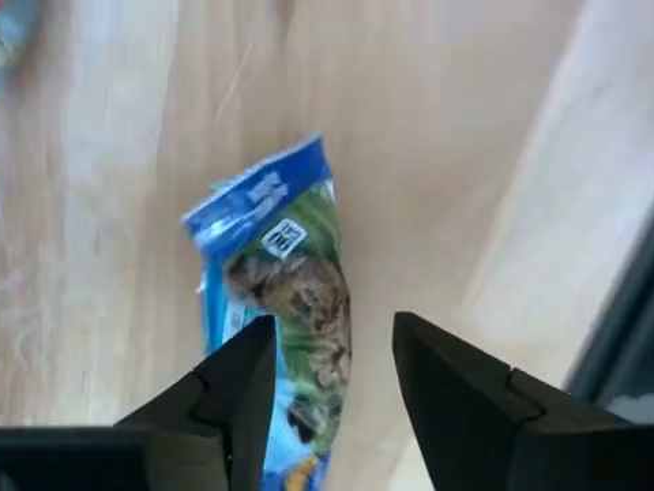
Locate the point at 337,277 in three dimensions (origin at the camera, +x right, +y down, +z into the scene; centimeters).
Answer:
(0.2, 0.8, 11.1)

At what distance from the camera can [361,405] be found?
0.429 ft

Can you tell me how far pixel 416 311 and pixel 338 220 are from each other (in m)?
0.034

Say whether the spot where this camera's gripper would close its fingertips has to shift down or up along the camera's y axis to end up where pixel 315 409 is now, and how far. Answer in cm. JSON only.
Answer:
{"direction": "down", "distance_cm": 2.5}

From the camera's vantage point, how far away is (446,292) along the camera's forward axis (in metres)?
0.121

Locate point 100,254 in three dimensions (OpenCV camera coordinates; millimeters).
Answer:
(-56, 2, 105)

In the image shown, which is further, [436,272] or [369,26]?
[436,272]

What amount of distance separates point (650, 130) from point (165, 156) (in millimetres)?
115

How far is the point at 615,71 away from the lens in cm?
10.5

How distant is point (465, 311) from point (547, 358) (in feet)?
0.103

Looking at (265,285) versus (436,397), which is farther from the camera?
(265,285)

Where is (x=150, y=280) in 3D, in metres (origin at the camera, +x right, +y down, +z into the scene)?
(-0.045, 0.009, 0.109)

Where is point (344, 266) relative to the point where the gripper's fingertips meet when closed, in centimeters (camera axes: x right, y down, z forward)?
(0.3, -1.5, 0.5)

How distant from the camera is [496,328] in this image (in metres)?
0.127

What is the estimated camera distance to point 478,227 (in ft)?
0.378

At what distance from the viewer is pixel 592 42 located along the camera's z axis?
10.3cm

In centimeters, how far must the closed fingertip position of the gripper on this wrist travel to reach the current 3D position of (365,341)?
1.7

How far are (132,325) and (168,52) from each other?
68 millimetres

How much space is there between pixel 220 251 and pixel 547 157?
3.23 inches

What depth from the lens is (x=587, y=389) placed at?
0.458 ft

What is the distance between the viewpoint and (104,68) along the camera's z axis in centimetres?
9.1

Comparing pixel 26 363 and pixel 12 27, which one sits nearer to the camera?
pixel 12 27

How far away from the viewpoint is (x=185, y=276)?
110mm

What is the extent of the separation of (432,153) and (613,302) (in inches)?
2.76

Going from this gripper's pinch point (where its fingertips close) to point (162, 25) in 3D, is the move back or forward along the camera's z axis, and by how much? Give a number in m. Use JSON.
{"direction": "back", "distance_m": 0.020}
